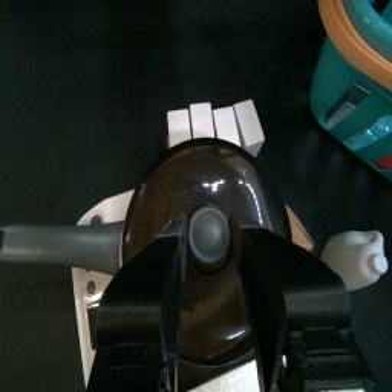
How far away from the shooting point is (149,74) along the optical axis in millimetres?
300

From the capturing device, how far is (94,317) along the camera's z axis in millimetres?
197

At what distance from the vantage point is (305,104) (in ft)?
0.99

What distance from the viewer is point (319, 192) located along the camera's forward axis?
0.27 metres

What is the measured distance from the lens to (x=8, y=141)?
10.33 inches

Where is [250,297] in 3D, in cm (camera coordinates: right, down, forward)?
(2.5, 3.7, 11.4)

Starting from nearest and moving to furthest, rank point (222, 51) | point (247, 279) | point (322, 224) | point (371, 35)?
1. point (247, 279)
2. point (371, 35)
3. point (322, 224)
4. point (222, 51)

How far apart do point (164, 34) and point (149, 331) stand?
1.031 ft

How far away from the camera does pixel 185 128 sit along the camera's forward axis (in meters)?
0.23

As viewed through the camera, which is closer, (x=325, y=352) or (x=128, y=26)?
(x=325, y=352)

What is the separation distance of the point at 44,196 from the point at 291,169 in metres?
0.27

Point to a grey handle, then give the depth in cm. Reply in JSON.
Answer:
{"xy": [54, 241], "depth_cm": 17.2}

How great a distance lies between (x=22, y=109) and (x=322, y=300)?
1.077 feet

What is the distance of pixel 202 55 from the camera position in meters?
0.31

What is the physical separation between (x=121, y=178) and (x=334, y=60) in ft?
0.75

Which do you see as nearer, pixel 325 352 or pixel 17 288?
pixel 325 352

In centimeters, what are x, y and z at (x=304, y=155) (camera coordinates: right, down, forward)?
(12.6, -3.5, 28.3)

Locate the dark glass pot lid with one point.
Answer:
[207,261]

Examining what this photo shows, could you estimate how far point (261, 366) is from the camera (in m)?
0.10
